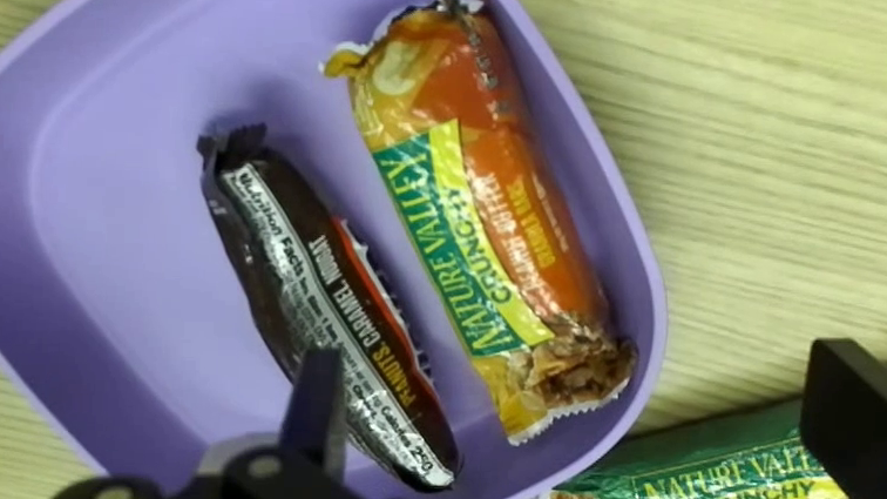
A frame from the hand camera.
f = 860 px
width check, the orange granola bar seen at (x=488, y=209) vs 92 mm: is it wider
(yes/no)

No.

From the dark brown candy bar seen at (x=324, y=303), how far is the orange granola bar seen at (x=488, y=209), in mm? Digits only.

55

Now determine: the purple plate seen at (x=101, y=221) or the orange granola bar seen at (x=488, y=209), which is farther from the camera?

purple plate

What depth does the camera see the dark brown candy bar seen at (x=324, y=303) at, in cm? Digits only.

23.9

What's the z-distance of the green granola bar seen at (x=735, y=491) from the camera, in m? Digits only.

0.258

